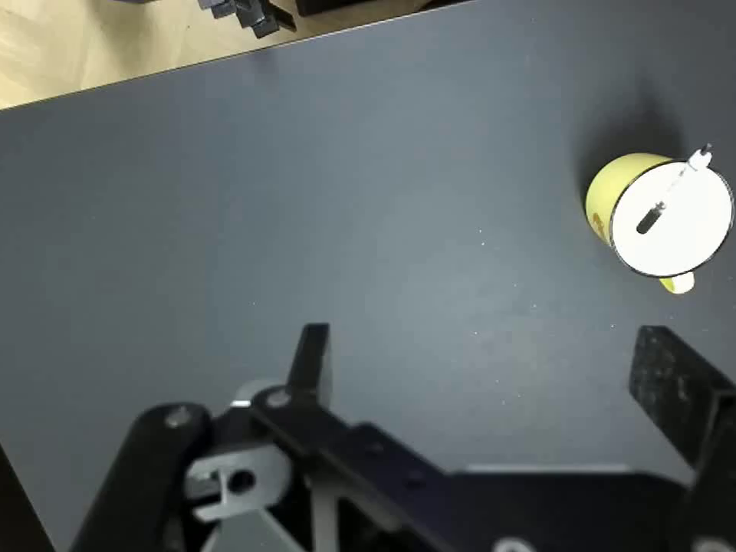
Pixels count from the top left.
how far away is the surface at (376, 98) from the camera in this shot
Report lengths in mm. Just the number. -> 507
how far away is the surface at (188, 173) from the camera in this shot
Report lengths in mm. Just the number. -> 540
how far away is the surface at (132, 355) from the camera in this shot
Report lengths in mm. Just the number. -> 614
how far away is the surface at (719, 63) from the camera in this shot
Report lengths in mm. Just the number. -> 481
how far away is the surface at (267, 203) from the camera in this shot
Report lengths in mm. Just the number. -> 546
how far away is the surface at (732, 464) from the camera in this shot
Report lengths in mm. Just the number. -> 87
